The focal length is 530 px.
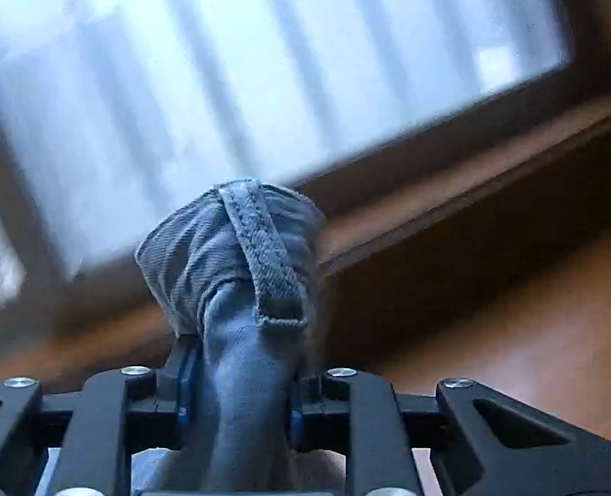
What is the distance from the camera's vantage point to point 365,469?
0.066 metres

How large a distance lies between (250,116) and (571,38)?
444 millimetres

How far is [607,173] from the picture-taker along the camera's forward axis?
1.858 ft

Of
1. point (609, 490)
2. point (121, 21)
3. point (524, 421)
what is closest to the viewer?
point (609, 490)

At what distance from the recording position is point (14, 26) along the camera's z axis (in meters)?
0.494

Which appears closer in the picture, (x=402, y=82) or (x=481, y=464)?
(x=481, y=464)

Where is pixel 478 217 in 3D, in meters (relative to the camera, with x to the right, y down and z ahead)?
(0.181, -0.030, 0.535)

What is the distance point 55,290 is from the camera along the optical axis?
0.536 metres

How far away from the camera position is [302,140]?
62.8 centimetres

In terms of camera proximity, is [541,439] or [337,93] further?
[337,93]

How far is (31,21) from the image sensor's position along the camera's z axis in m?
0.499

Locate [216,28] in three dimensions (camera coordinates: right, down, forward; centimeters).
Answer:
(-9.8, -25.2, 57.0)

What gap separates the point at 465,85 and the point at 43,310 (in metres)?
0.589

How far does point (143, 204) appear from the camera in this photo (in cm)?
58.7

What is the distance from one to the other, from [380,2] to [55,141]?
42.6 centimetres

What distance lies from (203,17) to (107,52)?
0.386 ft

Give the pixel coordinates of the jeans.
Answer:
(238, 250)

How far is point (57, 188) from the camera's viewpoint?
55.1cm
